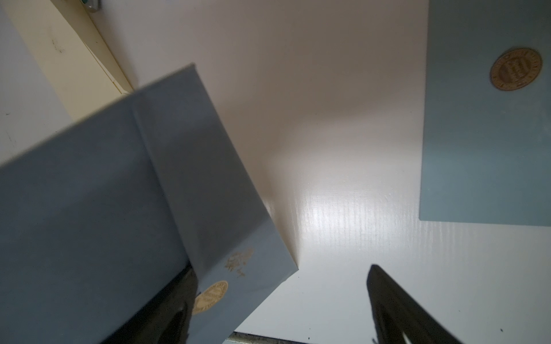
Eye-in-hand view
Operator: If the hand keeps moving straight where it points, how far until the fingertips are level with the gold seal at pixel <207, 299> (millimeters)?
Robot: 13 mm
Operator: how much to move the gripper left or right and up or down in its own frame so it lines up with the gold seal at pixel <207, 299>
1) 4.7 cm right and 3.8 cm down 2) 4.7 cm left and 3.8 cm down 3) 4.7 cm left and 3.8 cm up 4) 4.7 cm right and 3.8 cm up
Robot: 2) 4.7 cm left and 3.8 cm down
